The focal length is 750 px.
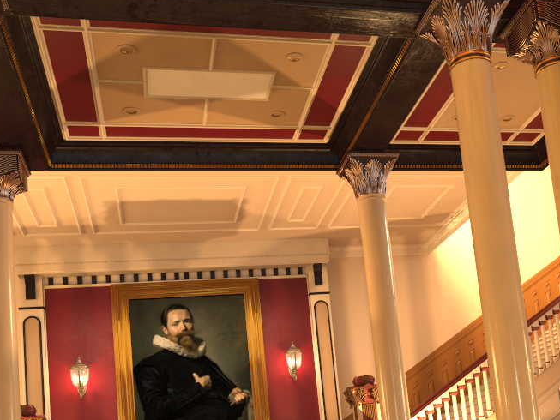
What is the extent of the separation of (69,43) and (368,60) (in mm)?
2835

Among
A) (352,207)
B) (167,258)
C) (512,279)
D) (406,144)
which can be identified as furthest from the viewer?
(167,258)

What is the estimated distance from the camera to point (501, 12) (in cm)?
657

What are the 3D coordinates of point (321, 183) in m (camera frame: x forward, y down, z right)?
(11.48, -0.38, 0.60)

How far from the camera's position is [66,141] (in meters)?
9.33

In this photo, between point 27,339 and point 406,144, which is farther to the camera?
point 27,339

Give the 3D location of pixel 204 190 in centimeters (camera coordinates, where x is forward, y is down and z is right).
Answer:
(1141, -25, -109)

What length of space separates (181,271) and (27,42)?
22.4ft

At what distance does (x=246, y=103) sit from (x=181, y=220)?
4147 millimetres

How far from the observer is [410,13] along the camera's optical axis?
6817 mm

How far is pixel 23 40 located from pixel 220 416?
24.8ft

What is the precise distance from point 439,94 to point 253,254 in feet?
18.8

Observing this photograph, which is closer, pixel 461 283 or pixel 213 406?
pixel 213 406

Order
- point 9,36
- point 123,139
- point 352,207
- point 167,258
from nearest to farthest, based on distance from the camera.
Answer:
1. point 9,36
2. point 123,139
3. point 352,207
4. point 167,258

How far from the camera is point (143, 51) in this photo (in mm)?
7732

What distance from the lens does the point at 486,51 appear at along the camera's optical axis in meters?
6.49

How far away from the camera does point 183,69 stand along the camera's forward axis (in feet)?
26.4

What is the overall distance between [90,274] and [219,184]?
3.56 metres

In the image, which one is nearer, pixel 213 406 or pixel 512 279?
pixel 512 279

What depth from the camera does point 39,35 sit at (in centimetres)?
737

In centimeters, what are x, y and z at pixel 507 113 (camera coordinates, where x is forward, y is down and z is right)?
(942, -121, 281)

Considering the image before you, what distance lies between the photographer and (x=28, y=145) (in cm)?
872

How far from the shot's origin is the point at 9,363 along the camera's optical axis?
8.10 meters
